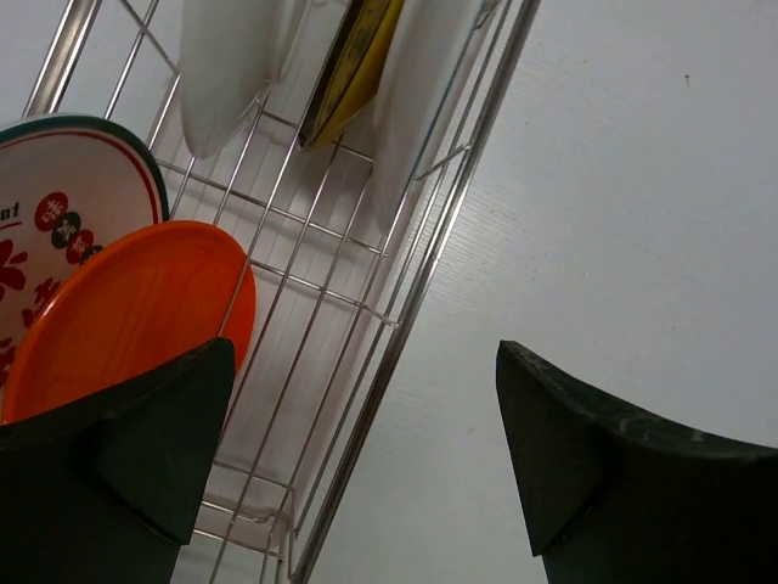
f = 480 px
The way the dish rack @ (342, 285) must go, vertically in the frame, to land at the white plate @ (439, 37) is up.
Direction to move the gripper sideways, away from the white plate @ (439, 37): left.
Since the orange plate @ (150, 298) won't move, the yellow plate @ (366, 54) must go to the left in the image to meet it.
The answer for where the orange plate @ (150, 298) is vertically in the image relative to the white plate @ (439, 37) is down.
Relative to the dish rack @ (342, 285), the orange plate @ (150, 298) is on the left in the image.
Compared with the white plate @ (439, 37), the orange plate @ (150, 298) is, in distance from the camera, farther.
the depth move for the dish rack @ (342, 285) to reach the white plate @ (439, 37), relative to the camera, is closer
